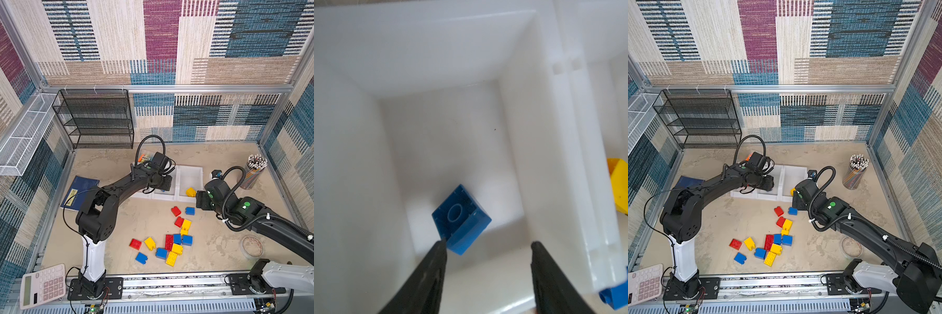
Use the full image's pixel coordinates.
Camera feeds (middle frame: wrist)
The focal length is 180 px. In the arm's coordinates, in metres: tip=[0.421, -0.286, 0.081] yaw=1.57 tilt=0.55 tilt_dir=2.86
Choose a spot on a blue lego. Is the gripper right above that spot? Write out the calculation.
Blue lego: pixel (462, 220)
Spot straight below the gripper: (480, 230)
Error right in the picture ≈ -0.013 m
Error up in the picture ≈ 0.006 m
Picture right, in the arm's axes = (cos(yaw), sin(yaw)) = (cos(1.57), sin(1.57)) = (0.001, 1.000)
Picture up, in the arm's axes = (-sin(yaw), cos(yaw)) = (-1.000, 0.001)
Move = error right × picture right + error up × picture up = -0.013 × (0.001, 1.000) + 0.006 × (-1.000, 0.001) = (-0.006, -0.013) m
Target = tip + move = (0.421, -0.286) + (-0.006, -0.013) = (0.415, -0.299) m
Distance to move = √((-0.006)² + (-0.013)²) = 0.014 m
Lined up (within 0.02 m)? 0.014 < 0.02, so yes
